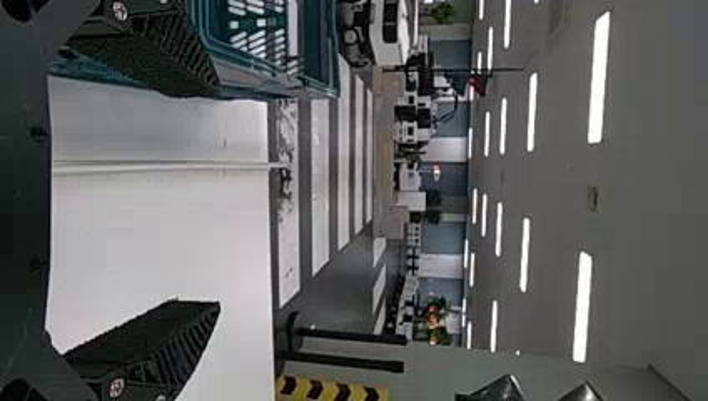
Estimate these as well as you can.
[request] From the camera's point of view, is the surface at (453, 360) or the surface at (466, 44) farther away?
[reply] The surface at (466, 44).
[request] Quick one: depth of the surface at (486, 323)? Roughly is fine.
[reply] 9.1 m.
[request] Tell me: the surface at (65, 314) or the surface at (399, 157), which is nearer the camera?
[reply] The surface at (65, 314).
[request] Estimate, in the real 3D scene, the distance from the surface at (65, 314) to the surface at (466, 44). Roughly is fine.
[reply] 14.5 m.
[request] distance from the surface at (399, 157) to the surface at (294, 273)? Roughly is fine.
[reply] 7.0 m.
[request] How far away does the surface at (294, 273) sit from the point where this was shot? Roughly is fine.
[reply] 2.9 m.
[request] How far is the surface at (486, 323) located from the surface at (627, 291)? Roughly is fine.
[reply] 6.6 m.
